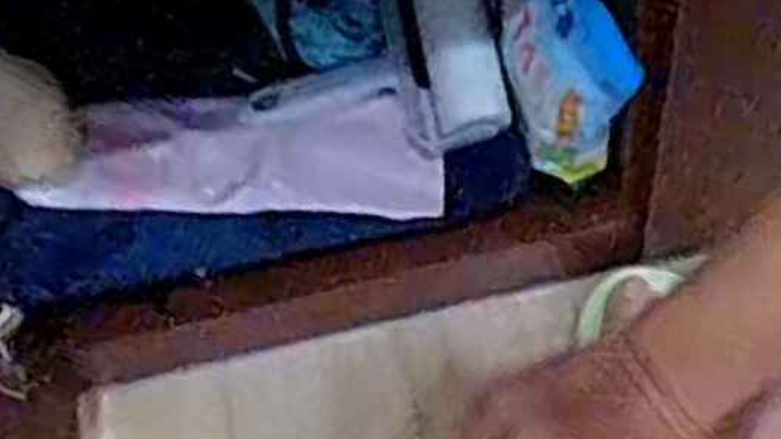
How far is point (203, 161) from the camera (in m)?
0.675
